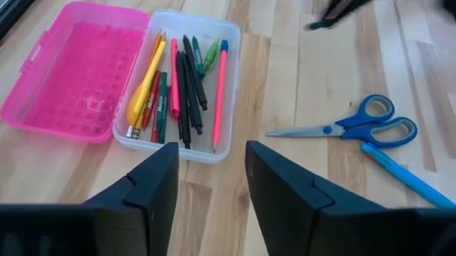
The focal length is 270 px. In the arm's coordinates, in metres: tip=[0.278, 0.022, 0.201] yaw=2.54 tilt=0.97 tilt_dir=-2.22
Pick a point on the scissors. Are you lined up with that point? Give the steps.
Scissors: pixel (343, 128)
Going straight down, the gripper lands at: (186, 242)
Offset right in the picture ≈ 0.202 m
Offset up in the picture ≈ 0.133 m
Picture right, in the arm's axes = (cos(yaw), sin(yaw)) = (cos(2.54), sin(2.54)) = (-0.824, 0.566)
Picture up, in the arm's axes = (-sin(yaw), cos(yaw)) = (-0.566, -0.824)
Move = offset right × picture right + offset up × picture up = 0.202 × (-0.824, 0.566) + 0.133 × (-0.566, -0.824) = (-0.242, 0.005) m
Target = tip + move = (0.278, 0.022) + (-0.242, 0.005) = (0.036, 0.027) m
Distance to move = √((-0.242)² + 0.005²) = 0.242 m
Lined up (within 0.02 m)? 0.242 ≥ 0.02, so no
